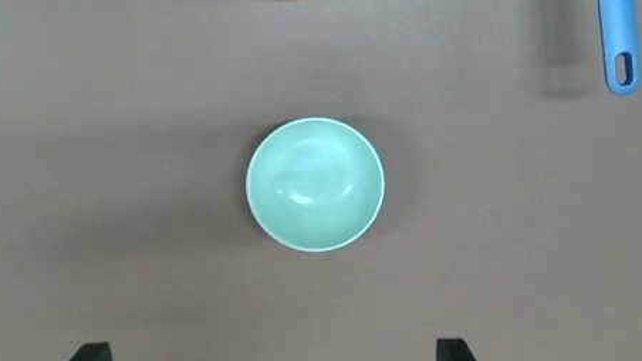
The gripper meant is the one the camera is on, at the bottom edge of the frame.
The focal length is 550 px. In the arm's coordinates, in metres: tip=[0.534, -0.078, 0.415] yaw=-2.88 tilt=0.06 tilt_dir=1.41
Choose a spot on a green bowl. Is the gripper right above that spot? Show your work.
Green bowl: pixel (314, 186)
Spot straight below the gripper: (307, 139)
Error right in the picture ≈ 0.007 m
Error up in the picture ≈ -0.052 m
Picture right, in the arm's axes = (cos(yaw), sin(yaw)) = (cos(-2.88), sin(-2.88)) = (-0.966, -0.259)
Picture up, in the arm's axes = (-sin(yaw), cos(yaw)) = (0.259, -0.966)
Move = error right * picture right + error up * picture up = 0.007 * (-0.966, -0.259) + (-0.052) * (0.259, -0.966) = (-0.020, 0.048) m
Goal = tip + move = (0.534, -0.078) + (-0.020, 0.048) = (0.514, -0.030) m
Length of the move = sqrt((-0.020)^2 + 0.048^2) = 0.052 m
Lined up (within 0.02 m)? 0.052 >= 0.02, so no
